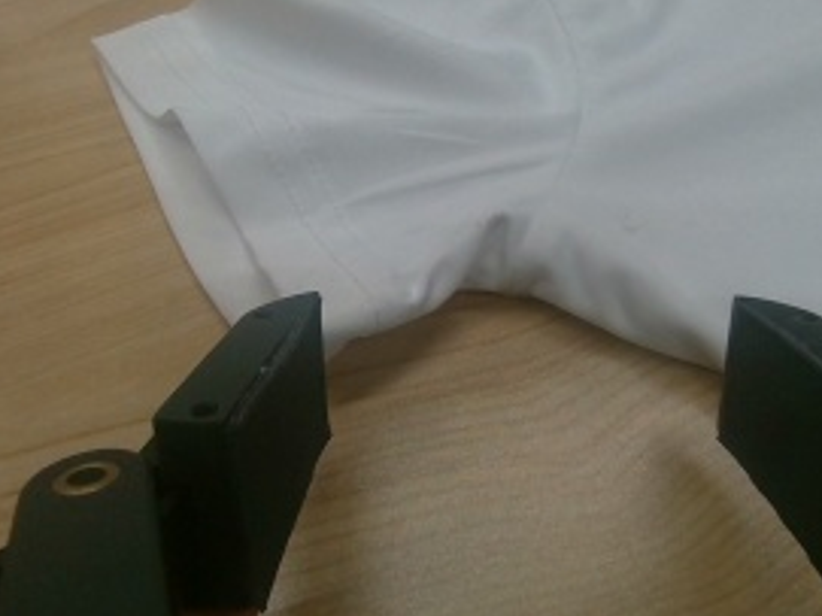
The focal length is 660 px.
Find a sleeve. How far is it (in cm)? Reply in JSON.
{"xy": [353, 122], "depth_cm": 13.9}
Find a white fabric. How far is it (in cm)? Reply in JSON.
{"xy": [629, 128], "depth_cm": 15.4}
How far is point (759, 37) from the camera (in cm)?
17.4
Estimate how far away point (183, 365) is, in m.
0.12
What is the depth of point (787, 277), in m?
0.13
